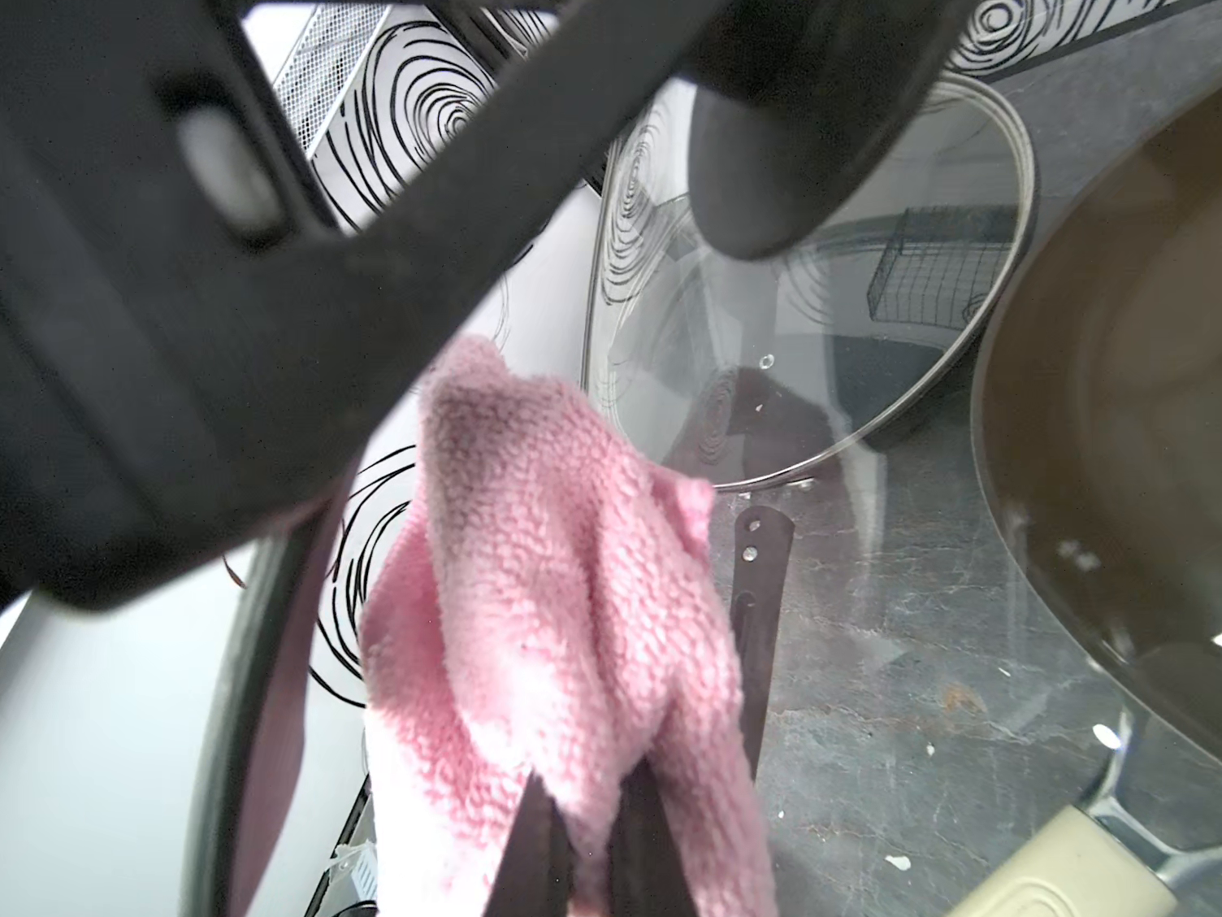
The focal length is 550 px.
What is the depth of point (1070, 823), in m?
0.178
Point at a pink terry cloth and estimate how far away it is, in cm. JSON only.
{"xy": [550, 599], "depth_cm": 8.3}
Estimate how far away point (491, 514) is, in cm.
8.8
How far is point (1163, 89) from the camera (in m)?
0.335
